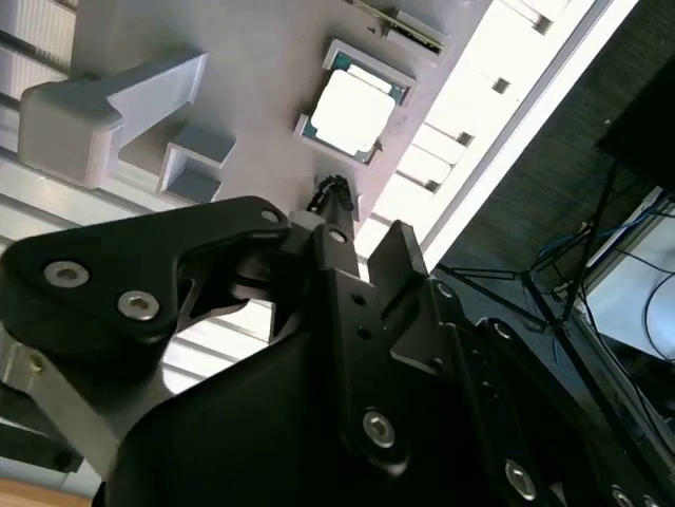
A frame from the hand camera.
Q1. Give me the direct distance from pixel (x=213, y=119) to pixel (x=557, y=142). Use millimeters.
A1. Approximately 1106 millimetres

Q2. Which is closer to the camera if you compare pixel (x=213, y=119) and pixel (x=348, y=420)?
A2. Pixel (x=348, y=420)

Q3. Compare pixel (x=614, y=158) with pixel (x=396, y=256): which one is closer to the camera?
A3. Pixel (x=396, y=256)

Q4. Let me know the depth of pixel (x=557, y=142). Use millimeters.
A4. Approximately 1124 millimetres

Q5. For this image, determine the depth of pixel (x=51, y=293). Use millimeters.
A5. Approximately 66 millimetres

